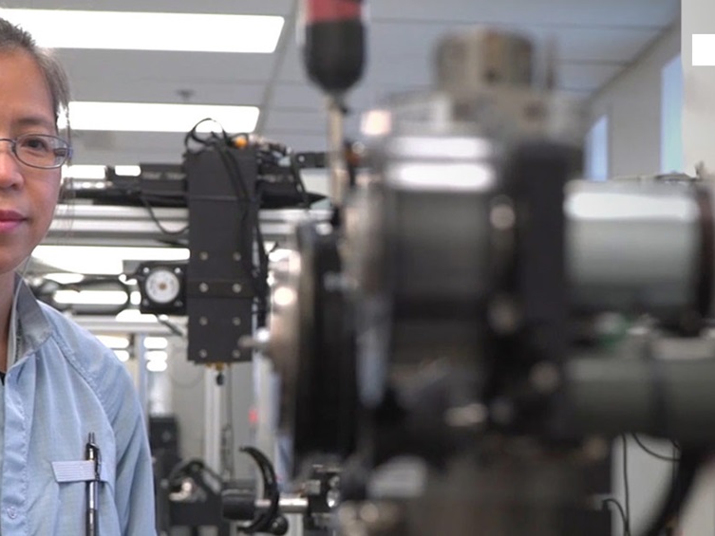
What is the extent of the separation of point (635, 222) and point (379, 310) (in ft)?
0.36

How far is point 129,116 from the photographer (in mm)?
5367

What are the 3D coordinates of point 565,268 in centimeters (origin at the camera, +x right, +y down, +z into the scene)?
(8, 0, 49)

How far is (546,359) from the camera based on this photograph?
1.60ft

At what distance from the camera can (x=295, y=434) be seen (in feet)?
1.78

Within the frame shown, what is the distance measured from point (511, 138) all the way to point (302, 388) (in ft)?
0.45

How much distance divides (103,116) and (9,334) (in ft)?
13.7

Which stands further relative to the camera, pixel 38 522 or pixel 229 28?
pixel 229 28

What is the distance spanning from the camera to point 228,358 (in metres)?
2.38

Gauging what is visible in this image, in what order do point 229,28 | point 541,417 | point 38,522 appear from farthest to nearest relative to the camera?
1. point 229,28
2. point 38,522
3. point 541,417

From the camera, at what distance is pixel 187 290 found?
2416 millimetres

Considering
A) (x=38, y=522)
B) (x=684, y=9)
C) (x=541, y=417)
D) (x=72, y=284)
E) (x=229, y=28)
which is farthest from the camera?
(x=229, y=28)

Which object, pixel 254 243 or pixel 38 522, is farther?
pixel 254 243

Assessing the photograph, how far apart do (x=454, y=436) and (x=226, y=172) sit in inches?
76.3

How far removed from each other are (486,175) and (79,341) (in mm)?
998

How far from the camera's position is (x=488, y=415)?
0.51 metres

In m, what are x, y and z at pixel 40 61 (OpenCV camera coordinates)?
(-0.33, -0.22, 1.31)

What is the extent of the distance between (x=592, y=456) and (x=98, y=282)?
2582 millimetres

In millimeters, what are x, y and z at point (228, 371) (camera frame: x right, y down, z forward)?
(-362, 290, 3535)

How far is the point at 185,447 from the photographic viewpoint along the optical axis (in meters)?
5.97

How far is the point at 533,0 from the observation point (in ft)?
12.8

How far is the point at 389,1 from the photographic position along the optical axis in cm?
400
